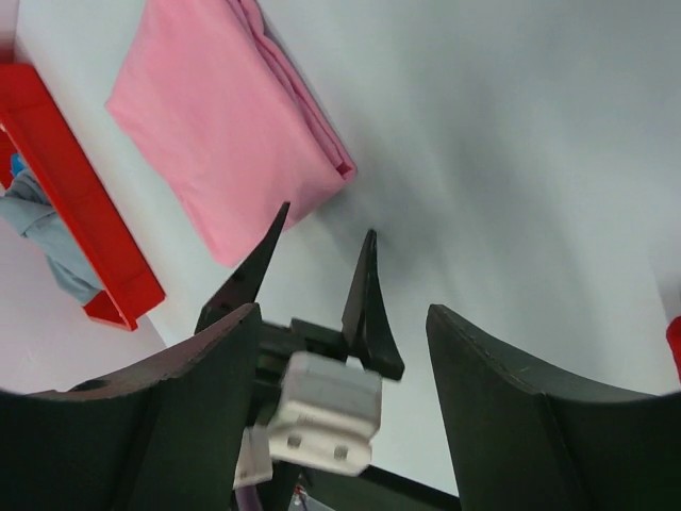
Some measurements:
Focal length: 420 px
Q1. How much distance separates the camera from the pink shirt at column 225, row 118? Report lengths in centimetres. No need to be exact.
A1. 34

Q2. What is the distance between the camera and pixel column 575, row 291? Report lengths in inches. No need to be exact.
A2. 9

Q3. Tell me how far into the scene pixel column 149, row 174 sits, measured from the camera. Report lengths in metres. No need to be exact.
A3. 0.51

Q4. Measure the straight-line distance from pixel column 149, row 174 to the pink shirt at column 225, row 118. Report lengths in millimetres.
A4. 223

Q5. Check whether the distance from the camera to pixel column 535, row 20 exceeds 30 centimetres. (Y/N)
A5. N

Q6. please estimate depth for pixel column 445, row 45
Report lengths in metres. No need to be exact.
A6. 0.22

